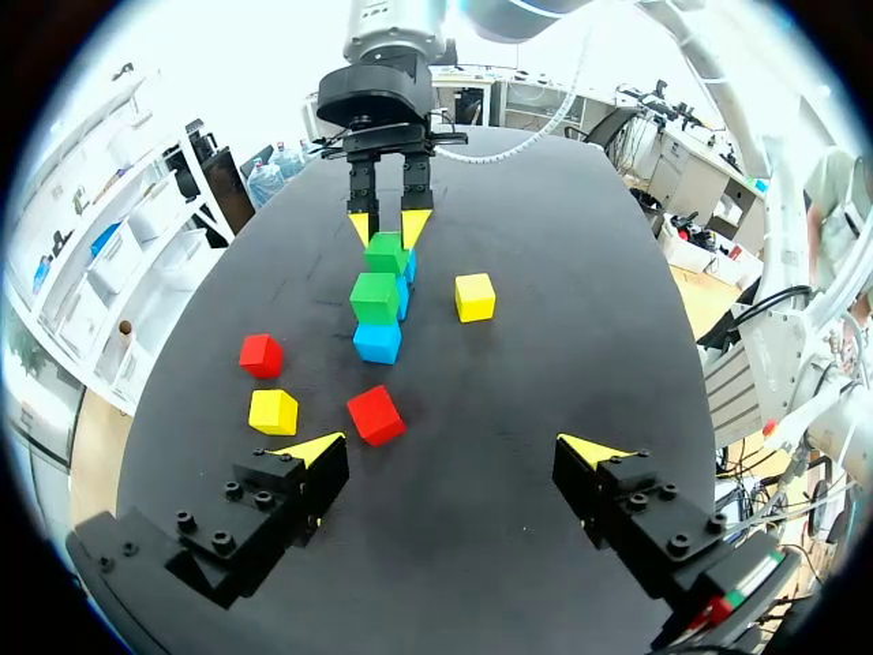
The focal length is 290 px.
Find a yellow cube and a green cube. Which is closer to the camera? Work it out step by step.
Yellow cube: at (474, 292), depth ≈ 24.6 cm
Green cube: at (374, 299), depth ≈ 20.6 cm
Comparison: 20.6 < 24.6
Closer: green cube
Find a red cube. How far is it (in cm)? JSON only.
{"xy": [377, 419], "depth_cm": 18.6}
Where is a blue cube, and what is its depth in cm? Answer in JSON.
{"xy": [377, 341], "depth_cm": 21.9}
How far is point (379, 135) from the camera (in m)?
0.19
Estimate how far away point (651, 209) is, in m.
1.35
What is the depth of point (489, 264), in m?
0.31
